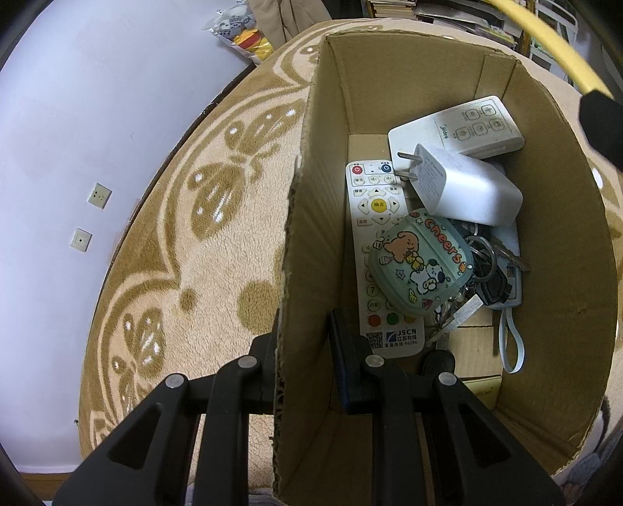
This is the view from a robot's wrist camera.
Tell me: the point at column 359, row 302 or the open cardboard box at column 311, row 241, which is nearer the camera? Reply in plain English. Between the open cardboard box at column 311, row 241 and the point at column 359, row 302, the nearer to the camera turns out to be the open cardboard box at column 311, row 241.
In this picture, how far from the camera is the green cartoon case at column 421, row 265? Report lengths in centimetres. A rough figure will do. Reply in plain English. The estimated depth of the green cartoon case at column 421, row 265 from the camera is 12 cm.
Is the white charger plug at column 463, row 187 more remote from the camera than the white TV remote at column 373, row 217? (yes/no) no
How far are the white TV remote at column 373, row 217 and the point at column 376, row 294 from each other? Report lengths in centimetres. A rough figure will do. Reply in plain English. The point at column 376, row 294 lies at a distance from the white TV remote at column 373, row 217 of about 5 cm.
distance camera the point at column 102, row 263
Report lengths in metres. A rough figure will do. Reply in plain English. In camera coordinates, the point at column 102, row 263 has a depth of 0.78 m.
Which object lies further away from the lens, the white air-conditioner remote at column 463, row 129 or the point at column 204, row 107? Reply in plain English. Comparing how far the white air-conditioner remote at column 463, row 129 and the point at column 204, row 107 are from the camera, the farther is the point at column 204, row 107.
